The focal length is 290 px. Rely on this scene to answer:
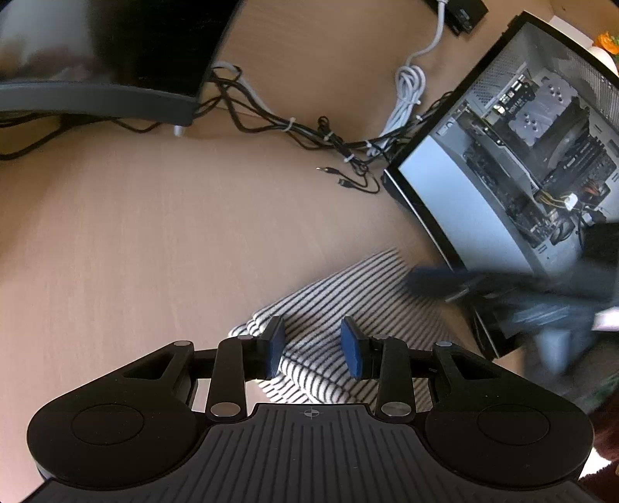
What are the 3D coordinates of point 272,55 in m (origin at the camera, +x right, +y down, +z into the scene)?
(-0.049, -0.248, 0.291)

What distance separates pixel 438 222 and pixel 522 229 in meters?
0.131

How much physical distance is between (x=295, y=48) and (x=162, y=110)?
257 millimetres

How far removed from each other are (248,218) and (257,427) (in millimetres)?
211

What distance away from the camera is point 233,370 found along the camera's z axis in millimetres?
78

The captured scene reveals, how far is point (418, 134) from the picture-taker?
0.409 m

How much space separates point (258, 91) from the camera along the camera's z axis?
32.9 centimetres

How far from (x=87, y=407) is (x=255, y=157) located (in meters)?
0.305

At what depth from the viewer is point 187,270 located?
0.609ft

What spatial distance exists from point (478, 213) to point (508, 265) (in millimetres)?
83

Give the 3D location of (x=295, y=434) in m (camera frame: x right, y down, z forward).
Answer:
(-0.004, 0.039, 0.054)

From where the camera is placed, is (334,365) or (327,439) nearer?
(327,439)

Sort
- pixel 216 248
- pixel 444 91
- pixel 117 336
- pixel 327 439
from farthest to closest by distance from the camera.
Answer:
pixel 444 91 → pixel 216 248 → pixel 117 336 → pixel 327 439

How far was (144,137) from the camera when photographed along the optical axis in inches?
9.15

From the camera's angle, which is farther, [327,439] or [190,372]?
[190,372]

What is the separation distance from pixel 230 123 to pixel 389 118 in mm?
275

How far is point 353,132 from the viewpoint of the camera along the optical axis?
454 millimetres

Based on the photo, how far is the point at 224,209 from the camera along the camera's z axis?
0.785 feet

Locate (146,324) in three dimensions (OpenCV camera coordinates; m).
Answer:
(-0.098, 0.040, 0.148)

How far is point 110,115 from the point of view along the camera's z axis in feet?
0.364

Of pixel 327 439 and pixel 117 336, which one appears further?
pixel 117 336

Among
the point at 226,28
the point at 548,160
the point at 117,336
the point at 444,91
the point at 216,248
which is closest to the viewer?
the point at 226,28

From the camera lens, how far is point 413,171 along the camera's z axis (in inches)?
16.86
